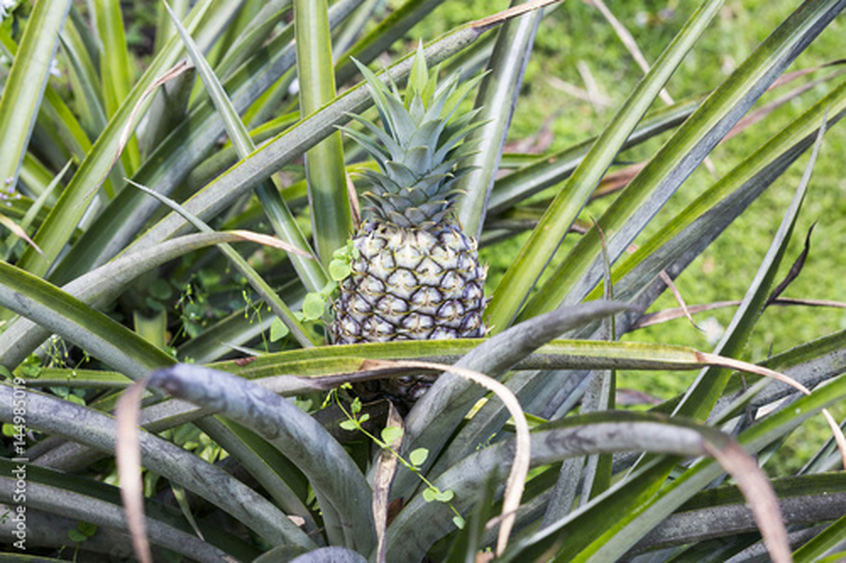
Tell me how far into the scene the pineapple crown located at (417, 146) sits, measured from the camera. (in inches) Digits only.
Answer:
28
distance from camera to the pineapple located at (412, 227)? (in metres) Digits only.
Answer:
0.76
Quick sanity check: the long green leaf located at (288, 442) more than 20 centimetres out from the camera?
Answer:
Yes
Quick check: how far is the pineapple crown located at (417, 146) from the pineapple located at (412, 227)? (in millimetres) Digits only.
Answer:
74
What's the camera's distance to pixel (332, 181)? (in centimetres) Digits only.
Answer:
84
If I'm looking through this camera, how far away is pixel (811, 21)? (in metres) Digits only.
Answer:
0.78
